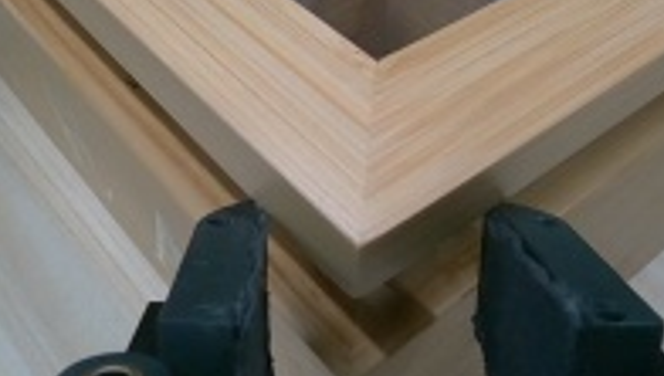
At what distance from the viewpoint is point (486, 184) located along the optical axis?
0.094 m

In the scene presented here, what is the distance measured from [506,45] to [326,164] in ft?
0.114

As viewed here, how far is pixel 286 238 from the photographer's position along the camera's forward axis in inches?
4.19

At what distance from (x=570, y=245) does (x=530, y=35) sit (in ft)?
0.124

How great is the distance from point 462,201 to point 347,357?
2.5cm

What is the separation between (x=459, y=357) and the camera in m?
0.125

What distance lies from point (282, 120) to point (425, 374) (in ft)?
0.156

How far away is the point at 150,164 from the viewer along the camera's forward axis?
5.13 inches

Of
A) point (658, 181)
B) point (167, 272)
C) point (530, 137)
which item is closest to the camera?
point (530, 137)

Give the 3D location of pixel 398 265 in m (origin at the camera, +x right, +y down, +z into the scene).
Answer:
(0.008, 0.010, 0.092)

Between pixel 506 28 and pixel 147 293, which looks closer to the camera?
pixel 506 28

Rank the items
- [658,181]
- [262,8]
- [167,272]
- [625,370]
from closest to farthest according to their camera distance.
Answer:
[625,370] → [262,8] → [658,181] → [167,272]

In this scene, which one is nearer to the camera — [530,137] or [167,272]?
[530,137]

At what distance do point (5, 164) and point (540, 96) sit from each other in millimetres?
197

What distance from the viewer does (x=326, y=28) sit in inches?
4.33

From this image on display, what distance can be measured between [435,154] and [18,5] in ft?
0.406

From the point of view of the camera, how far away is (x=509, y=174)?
0.316 feet

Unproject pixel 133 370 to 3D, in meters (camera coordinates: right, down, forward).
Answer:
(-0.019, 0.017, 0.068)

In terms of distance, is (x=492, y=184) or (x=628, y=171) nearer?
(x=492, y=184)

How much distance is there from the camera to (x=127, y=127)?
13.9cm

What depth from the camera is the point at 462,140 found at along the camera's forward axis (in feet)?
0.308

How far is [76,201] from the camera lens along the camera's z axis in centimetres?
22.9

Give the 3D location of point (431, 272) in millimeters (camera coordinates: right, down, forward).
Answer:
(13, 12, 100)
